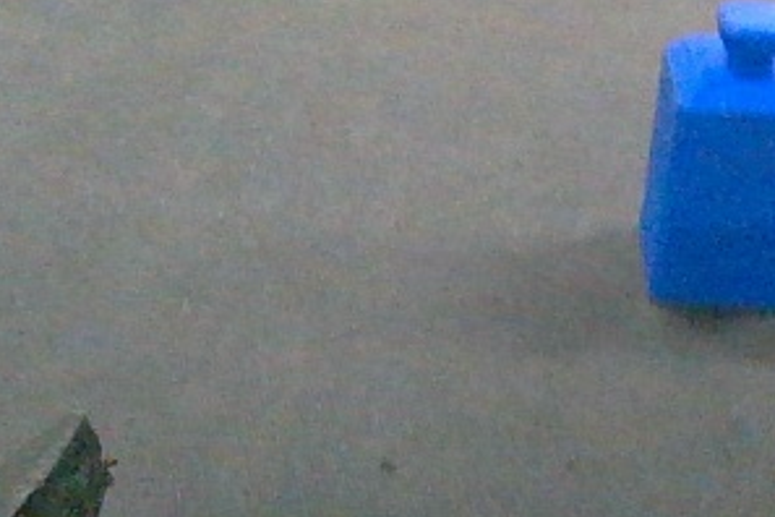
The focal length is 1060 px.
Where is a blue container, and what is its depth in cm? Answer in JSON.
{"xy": [747, 113], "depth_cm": 29.7}
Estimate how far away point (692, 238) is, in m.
0.32
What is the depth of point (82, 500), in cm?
9.5
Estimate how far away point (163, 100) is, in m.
0.46
